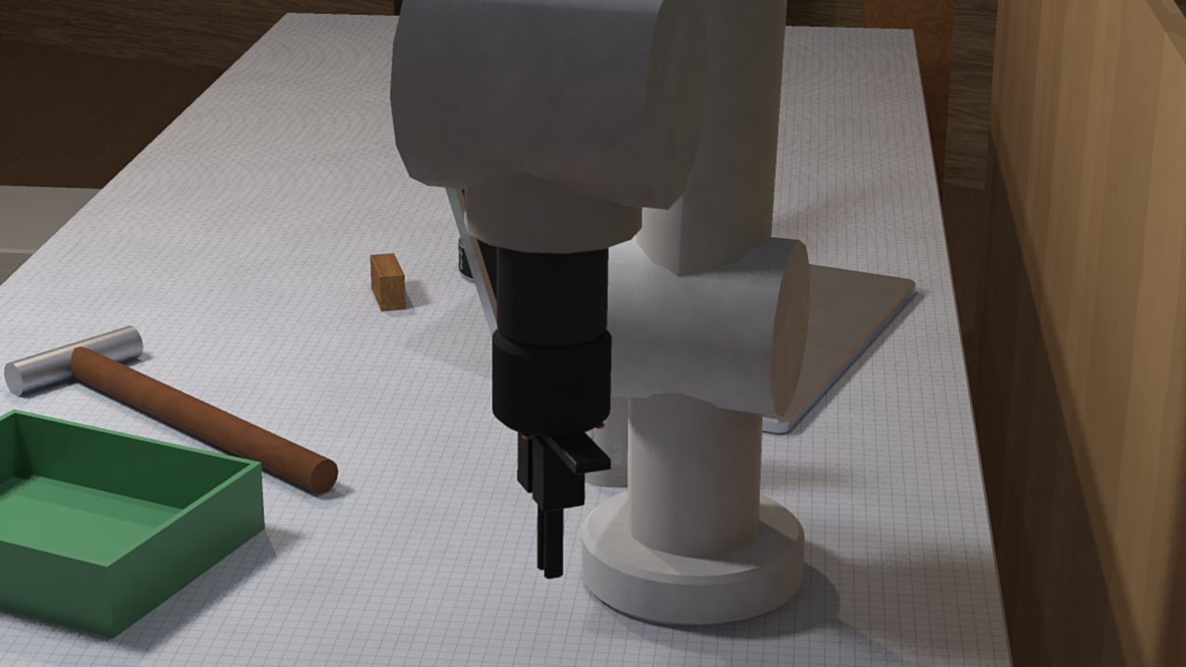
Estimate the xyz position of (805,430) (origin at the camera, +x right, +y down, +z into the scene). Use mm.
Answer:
(158, 72, 1592)

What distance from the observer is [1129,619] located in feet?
4.967

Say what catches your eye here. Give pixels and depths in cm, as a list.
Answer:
- tray (108,512): 145.3 cm

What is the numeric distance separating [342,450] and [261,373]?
166 mm

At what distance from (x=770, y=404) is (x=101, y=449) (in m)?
0.488

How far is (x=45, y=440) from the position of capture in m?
1.492

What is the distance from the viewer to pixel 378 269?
1828 millimetres

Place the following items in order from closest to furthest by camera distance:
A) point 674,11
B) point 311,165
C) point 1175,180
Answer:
point 674,11 → point 1175,180 → point 311,165

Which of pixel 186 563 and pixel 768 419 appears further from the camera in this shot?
pixel 768 419

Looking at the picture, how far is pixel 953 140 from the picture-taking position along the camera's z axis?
4.215 meters

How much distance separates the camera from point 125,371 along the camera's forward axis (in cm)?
162.8

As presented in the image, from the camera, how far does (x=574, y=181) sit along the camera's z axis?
37.49 inches

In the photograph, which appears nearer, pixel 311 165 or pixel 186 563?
pixel 186 563

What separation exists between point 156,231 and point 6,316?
240 millimetres

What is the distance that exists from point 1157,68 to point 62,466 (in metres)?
0.811

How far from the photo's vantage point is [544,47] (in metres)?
0.928

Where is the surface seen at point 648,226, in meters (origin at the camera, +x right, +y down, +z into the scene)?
(0.033, -0.064, 1.276)

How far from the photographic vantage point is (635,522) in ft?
4.408
